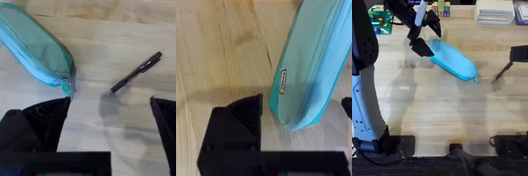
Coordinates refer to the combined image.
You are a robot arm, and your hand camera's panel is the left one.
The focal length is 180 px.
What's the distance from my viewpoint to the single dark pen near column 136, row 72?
14.2 inches
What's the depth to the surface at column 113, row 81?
15.0 inches
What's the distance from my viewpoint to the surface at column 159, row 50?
14.1 inches
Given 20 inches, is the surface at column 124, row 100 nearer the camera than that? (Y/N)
Y
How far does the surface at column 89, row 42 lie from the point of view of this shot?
15.5 inches
